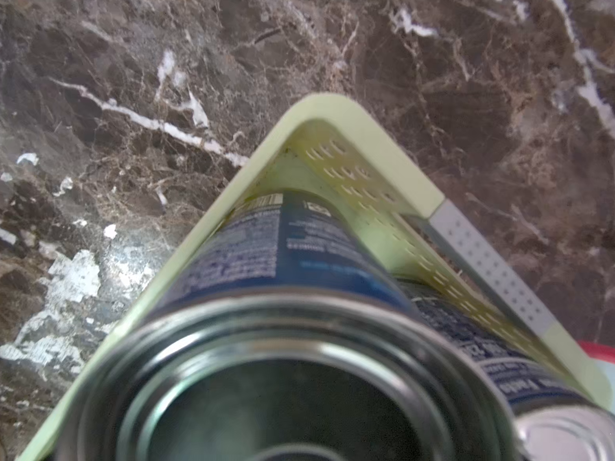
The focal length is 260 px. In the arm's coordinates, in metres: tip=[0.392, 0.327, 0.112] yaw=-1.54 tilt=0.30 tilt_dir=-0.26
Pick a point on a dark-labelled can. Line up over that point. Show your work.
Dark-labelled can: at (568, 430)
Where the gripper would land: (265, 275)
Gap right in the image: about 0.102 m
Gap up in the image: about -0.014 m
Image right, in the arm's axes = (cos(yaw), sin(yaw)) = (cos(-1.54), sin(-1.54)) = (0.031, -1.000)
Image up, in the arm's axes = (-sin(yaw), cos(yaw)) = (1.000, 0.031)
Move = gap right * image right + gap up * image up = 0.102 * (0.031, -1.000) + (-0.014) * (1.000, 0.031) = (-0.011, -0.102) m
Goal = tip + move = (0.392, 0.327) + (-0.011, -0.102) = (0.381, 0.225) m
Distance to move = sqrt((-0.011)^2 + (-0.102)^2) = 0.103 m
Lined up already (within 0.02 m)? 0.103 >= 0.02, so no
